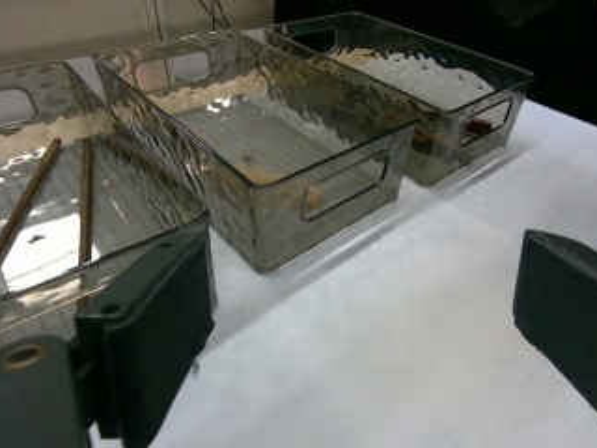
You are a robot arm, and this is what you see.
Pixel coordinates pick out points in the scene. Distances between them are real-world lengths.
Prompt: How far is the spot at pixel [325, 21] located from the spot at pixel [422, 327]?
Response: 42.0 cm

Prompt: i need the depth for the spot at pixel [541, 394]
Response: 21.7 cm

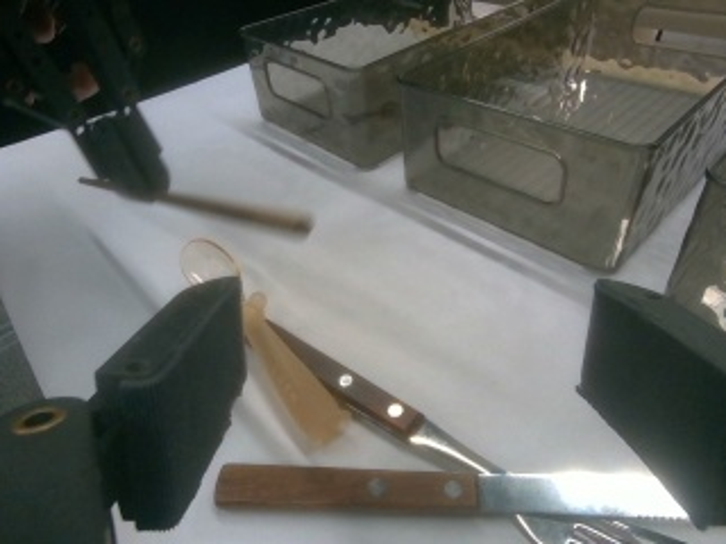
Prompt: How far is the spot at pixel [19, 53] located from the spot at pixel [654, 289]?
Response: 30.5 cm

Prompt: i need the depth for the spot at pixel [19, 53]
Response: 19.1 cm

